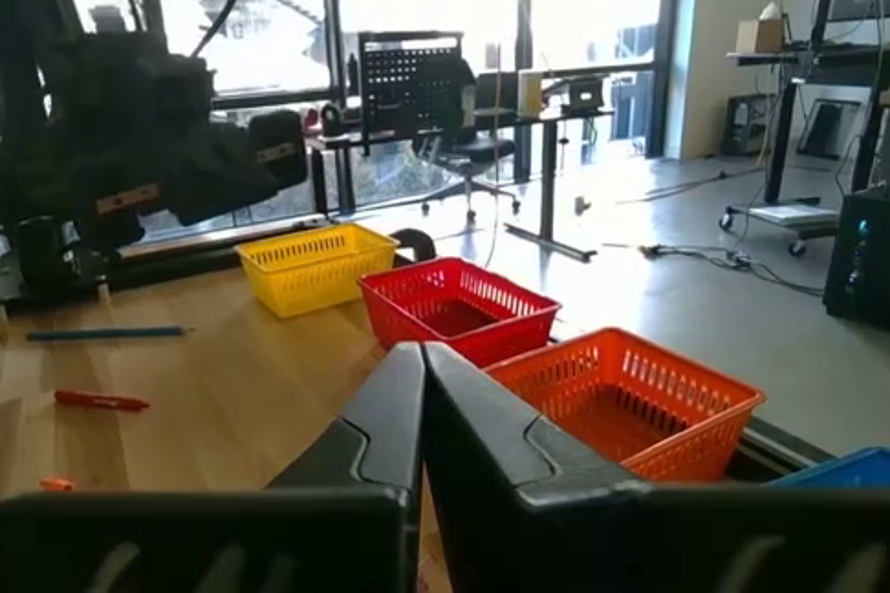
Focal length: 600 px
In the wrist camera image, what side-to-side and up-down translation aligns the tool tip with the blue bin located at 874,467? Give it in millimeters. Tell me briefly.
Correction is 248mm right and 148mm down.
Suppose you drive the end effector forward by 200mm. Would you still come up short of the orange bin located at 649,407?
Yep.
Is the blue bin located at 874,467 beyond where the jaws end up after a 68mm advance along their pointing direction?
Yep.
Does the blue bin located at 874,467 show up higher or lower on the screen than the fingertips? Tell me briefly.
In the image, the blue bin located at 874,467 appears lower than the fingertips.
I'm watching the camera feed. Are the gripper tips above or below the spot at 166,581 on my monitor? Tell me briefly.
In the picture, the gripper tips are above the spot at 166,581.
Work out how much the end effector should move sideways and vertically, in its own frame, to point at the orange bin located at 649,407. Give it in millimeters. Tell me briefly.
Move the gripper 173mm right and 170mm down.
